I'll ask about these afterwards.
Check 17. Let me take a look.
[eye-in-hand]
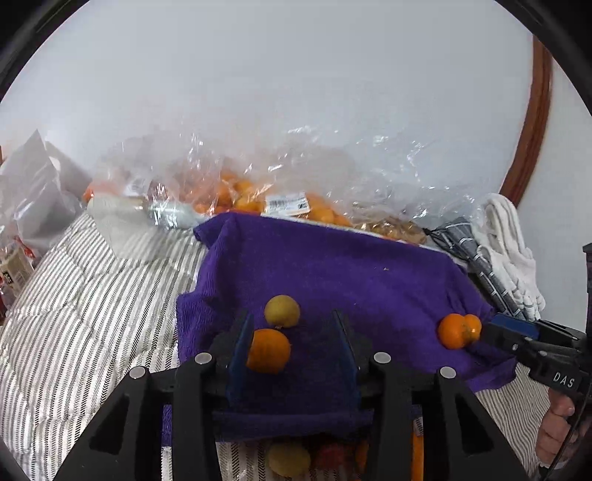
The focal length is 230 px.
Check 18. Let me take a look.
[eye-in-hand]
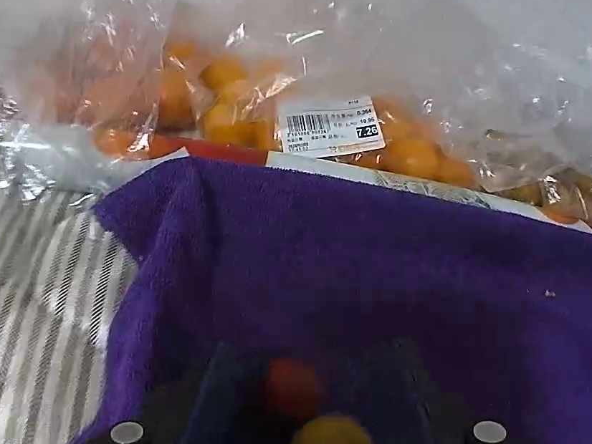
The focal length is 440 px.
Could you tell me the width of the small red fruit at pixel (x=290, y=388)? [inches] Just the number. 0.7
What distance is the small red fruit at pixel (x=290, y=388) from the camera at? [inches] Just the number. 5.2
